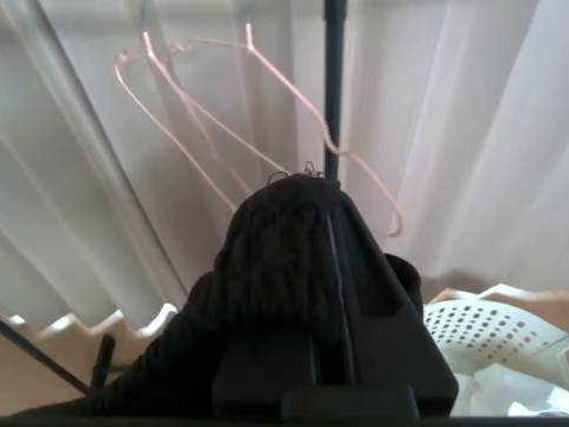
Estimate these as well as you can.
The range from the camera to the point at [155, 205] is 0.94 m.
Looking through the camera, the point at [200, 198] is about 0.98 m away.
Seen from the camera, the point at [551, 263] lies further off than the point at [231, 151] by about 0.38 m.
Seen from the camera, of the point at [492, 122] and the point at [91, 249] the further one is the point at [91, 249].
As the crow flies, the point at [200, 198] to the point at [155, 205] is 0.11 m.
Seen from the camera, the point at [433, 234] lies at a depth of 1.11 m.
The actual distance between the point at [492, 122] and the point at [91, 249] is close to 1.03 m.
